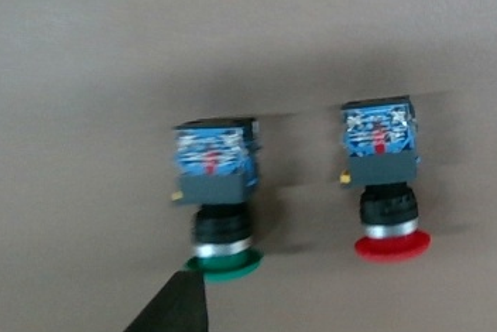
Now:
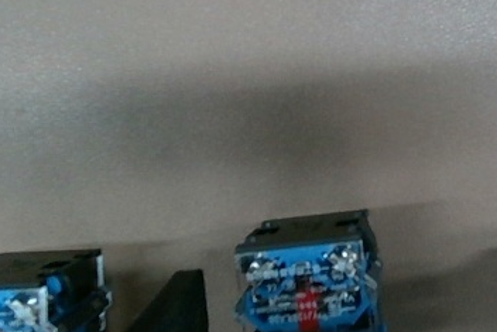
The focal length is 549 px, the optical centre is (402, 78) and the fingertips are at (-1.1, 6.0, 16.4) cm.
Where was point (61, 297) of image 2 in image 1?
[244, 136]
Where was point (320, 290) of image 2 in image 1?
[386, 129]
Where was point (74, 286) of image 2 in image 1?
[248, 132]
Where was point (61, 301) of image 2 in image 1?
[244, 139]
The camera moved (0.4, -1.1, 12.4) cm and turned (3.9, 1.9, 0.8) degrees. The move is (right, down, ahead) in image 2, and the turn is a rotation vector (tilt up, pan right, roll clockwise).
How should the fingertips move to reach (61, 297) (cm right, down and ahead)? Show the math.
Same point in image 1: (244, 136)
Lens distortion: small
With the camera's turn undone = (244, 136) rotated by (-3.9, -1.9, -0.8) degrees = (224, 177)
Disparity in x = 224 − 61 = 163 px
Pixels from centre = 224 − 402 = -178 px
Depth = (focal length × move right − pixels from centre × move ahead) / disparity = (549 × 0.4 − (-178) × 12.4) / 163 = (219.6 − (-2207.2)) / 163 = 2426.8 / 163 = 14.9 cm
Right of the camera ≈ -9.4 cm
Down from the camera ≈ 6.0 cm
From the fingertips = (right, down, depth) − fingertips = (-9.4, 6.0, 14.9) − (-1.1, 6.0, 16.4) = (-8.3, 0.0, -1.5) cm
If I closed now, would that point be between the fingertips? no
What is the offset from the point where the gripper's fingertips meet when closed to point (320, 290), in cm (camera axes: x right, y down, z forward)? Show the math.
Same point in image 1: (386, 129)
Lens distortion: small
With the camera's turn undone = (386, 129) rotated by (-3.9, -1.9, -0.8) degrees = (369, 167)
Disparity in y = 167 − 290 = -123 px
Pixels from centre = 167 − 78 = 89 px
Depth = (focal length × move down − pixels from centre × move ahead) / disparity = (549 × (-1.1) − 89 × 12.4) / (-123) = (-603.9 − 1103.6) / (-123) = -1707.5 / (-123) = 13.9 cm
Right of the camera = (x − centre x) × depth / focal length = (320 − 402) × 13.9 / 549 = -2.1 cm
Down from the camera = (y − centre y) × depth / focal length = (290 − 78) × 13.9 / 549 = 5.4 cm
From the fingertips = (right, down, depth) − fingertips = (-2.1, 5.4, 13.9) − (-1.1, 6.0, 16.4) = (-1.0, -0.6, -2.5) cm
If I closed now, would that point be between the fingertips? yes
